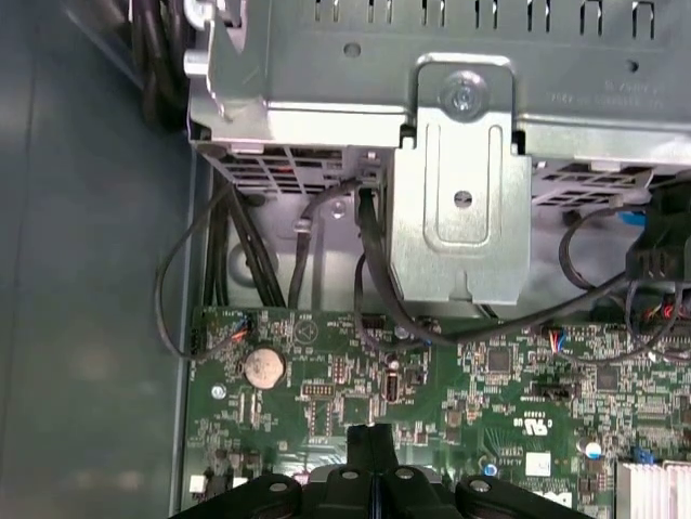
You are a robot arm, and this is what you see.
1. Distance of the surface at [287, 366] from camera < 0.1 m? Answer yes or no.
No.
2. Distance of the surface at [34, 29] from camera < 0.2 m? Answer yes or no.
Yes.
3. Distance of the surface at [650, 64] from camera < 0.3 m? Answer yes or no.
Yes.
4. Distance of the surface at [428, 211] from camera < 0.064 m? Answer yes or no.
No.
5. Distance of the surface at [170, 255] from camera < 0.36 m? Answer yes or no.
Yes.
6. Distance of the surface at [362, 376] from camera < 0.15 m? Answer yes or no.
No.
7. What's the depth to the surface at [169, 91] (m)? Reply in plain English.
The surface at [169, 91] lies at roughly 0.154 m from the camera.
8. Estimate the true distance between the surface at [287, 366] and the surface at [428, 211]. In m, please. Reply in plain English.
In the real scene, the surface at [287, 366] and the surface at [428, 211] are separated by 0.121 m, point to point.
